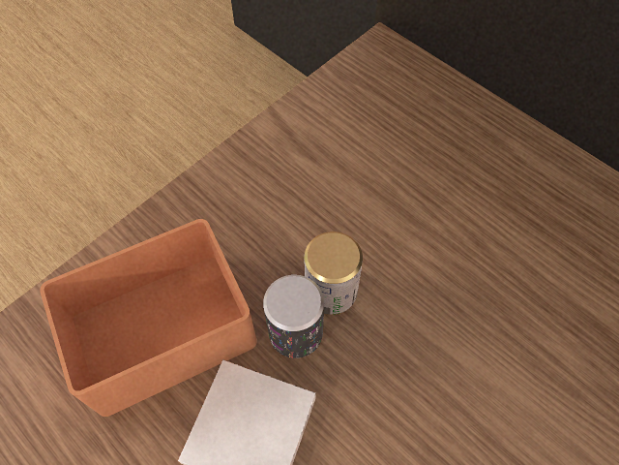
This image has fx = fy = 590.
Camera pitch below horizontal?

~60°

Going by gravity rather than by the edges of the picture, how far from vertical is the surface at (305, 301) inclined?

~90°

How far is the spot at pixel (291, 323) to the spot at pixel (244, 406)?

~5 inches

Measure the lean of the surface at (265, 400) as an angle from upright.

~90°

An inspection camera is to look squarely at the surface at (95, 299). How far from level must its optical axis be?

~0°

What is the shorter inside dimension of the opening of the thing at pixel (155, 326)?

~6 inches

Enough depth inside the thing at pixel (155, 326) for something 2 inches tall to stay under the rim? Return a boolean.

true

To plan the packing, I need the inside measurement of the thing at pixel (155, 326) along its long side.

~8 inches

